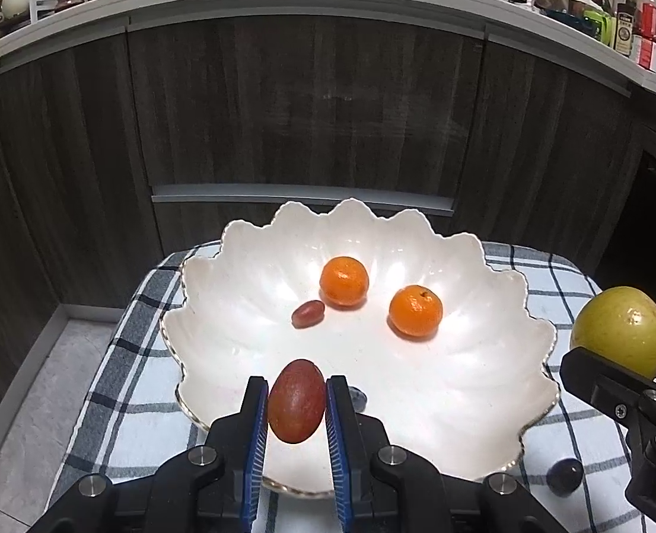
How much farther from the viewer is pixel (558, 297) than pixel (268, 419)? Reply in plain English.
Answer:
Roughly 26.3 cm farther from the camera.
How much farther from the viewer is pixel (480, 222) than pixel (335, 104)? Reply in plain English.
Answer:
Roughly 13.2 cm farther from the camera.
How much farther from the viewer is pixel (67, 414) than pixel (229, 391)? Reply in plain English.
Answer:
Roughly 43.3 cm farther from the camera.
how far apart pixel (480, 222) and pixel (229, 391)
Reply in plain English.
Answer:
It comes to 62.0 cm.
How far from the camera would you say pixel (4, 139) is? Reply in plain English.
Answer:
52.8 cm, roughly.
Find the real distance, not the image one, between pixel (558, 297) and pixel (268, 419). Reply in plain English.
Answer:
My estimate is 39.5 cm.
Let me check the distance from pixel (67, 414) to pixel (4, 139). Reply in plain English.
Answer:
67.4 cm
